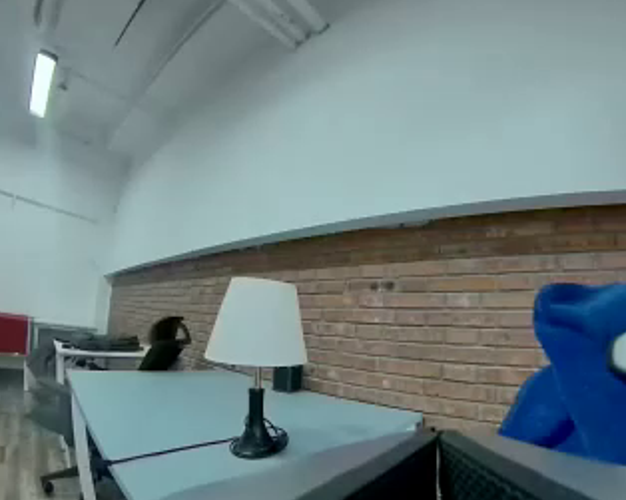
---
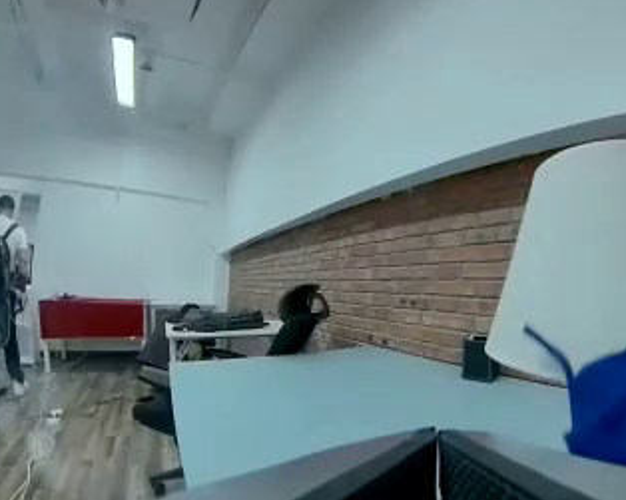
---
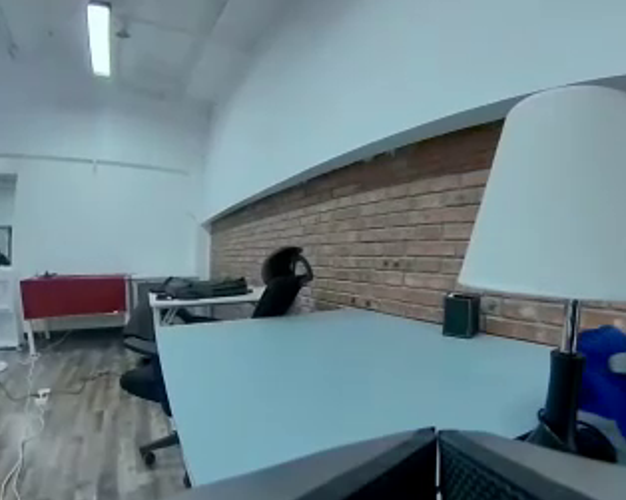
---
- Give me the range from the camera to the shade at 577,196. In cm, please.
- Around 15.1 cm.
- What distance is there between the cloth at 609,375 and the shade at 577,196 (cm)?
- The distance is about 25.3 cm.
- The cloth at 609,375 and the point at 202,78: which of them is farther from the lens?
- The point at 202,78 lies farther out.
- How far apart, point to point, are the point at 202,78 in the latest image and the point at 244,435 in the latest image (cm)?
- About 440.8 cm.
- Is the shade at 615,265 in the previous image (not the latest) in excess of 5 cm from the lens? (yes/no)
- yes
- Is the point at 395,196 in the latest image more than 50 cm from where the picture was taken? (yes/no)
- yes
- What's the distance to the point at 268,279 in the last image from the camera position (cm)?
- Close to 123.8 cm.
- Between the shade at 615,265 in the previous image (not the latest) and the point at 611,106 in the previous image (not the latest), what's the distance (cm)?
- About 65.2 cm apart.
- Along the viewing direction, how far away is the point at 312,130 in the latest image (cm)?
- It's about 160.2 cm away.
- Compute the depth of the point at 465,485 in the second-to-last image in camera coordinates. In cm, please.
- I'd say 6.9 cm.
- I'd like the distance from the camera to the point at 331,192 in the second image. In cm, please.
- Around 156.6 cm.
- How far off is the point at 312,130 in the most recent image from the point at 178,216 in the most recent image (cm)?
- That's roughly 347.4 cm.
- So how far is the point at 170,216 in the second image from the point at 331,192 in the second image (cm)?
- Looks like 357.5 cm.
